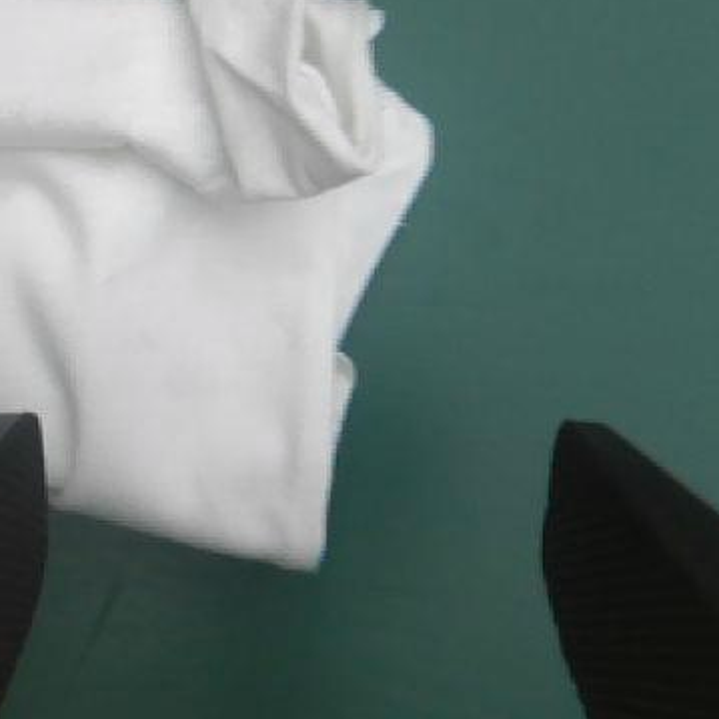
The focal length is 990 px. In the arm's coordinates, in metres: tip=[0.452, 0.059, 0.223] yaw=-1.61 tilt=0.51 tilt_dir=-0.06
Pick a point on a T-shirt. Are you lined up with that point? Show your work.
T-shirt: at (11, 255)
Spot straight below the gripper: (284, 435)
Error right in the picture ≈ -0.062 m
Error up in the picture ≈ 0.040 m
Picture right, in the arm's axes = (cos(yaw), sin(yaw)) = (cos(-1.61), sin(-1.61)) = (-0.039, -0.999)
Picture up, in the arm's axes = (-sin(yaw), cos(yaw)) = (0.999, -0.039)
Move = error right × picture right + error up × picture up = -0.062 × (-0.039, -0.999) + 0.040 × (0.999, -0.039) = (0.042, 0.060) m
New position = tip + move = (0.452, 0.059) + (0.042, 0.060) = (0.494, 0.119) m
Length of the move = √(0.042² + 0.060²) = 0.073 m
Lined up (within 0.02 m)? 0.073 ≥ 0.02, so no
